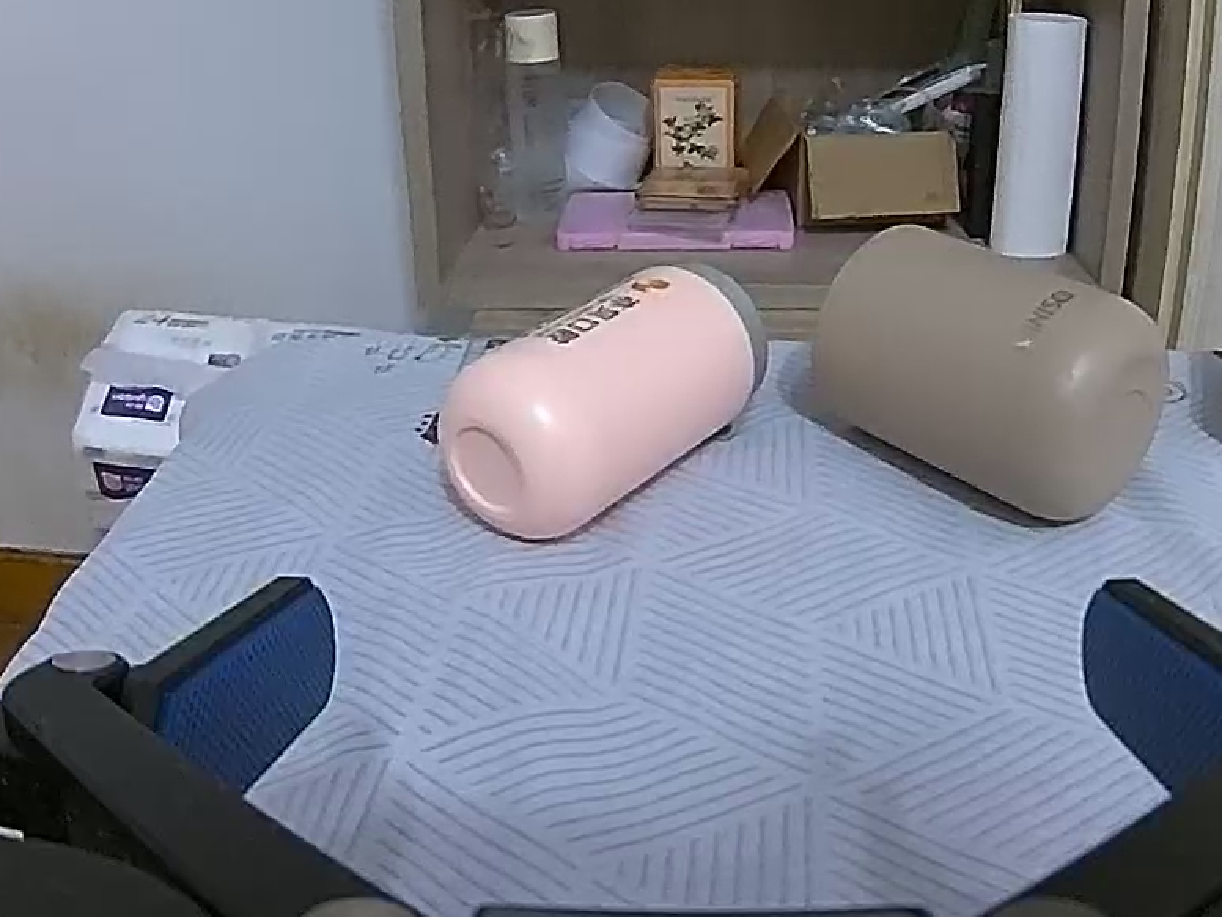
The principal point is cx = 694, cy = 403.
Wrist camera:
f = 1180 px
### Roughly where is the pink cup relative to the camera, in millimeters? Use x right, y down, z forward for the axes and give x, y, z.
(-41, 32, 338)

